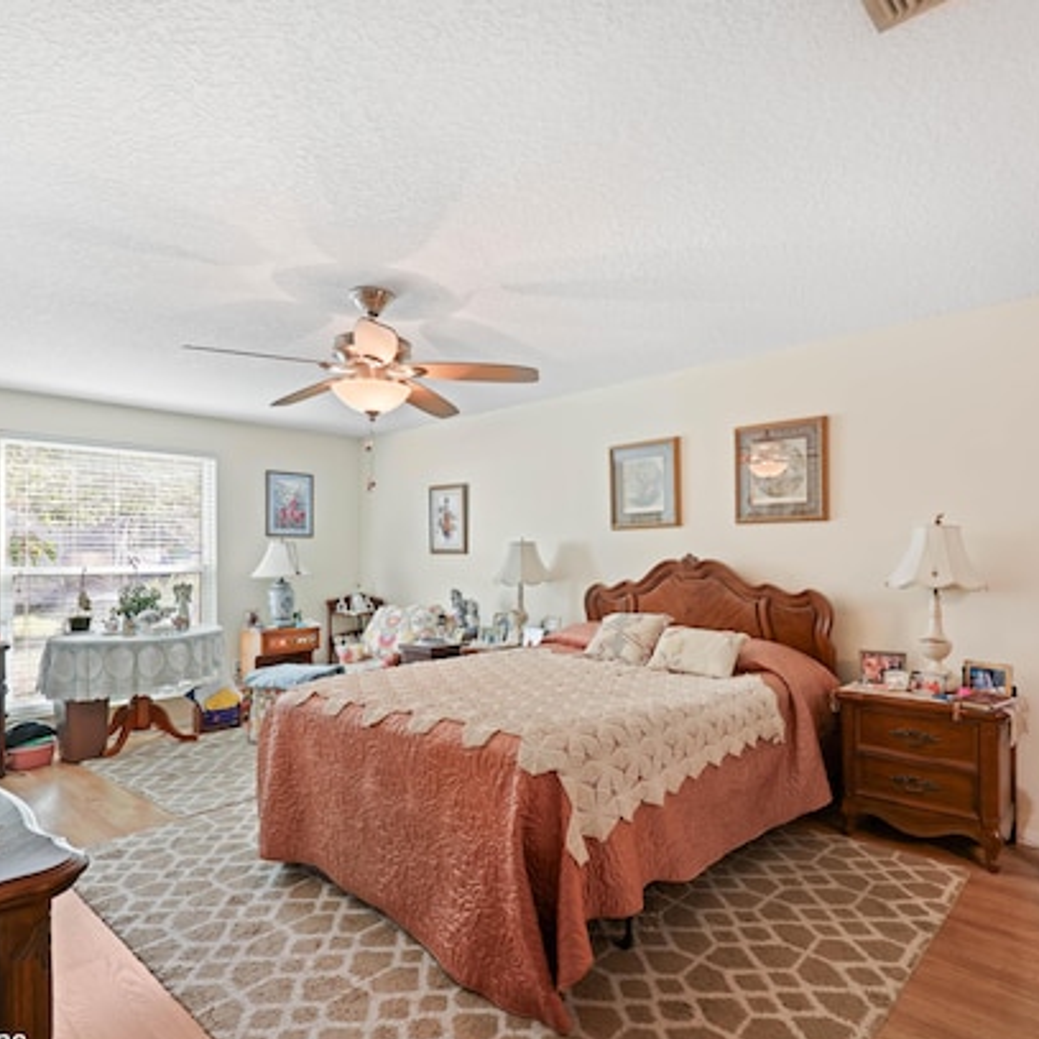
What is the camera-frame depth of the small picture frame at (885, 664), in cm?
344.1
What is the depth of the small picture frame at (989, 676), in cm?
314.9
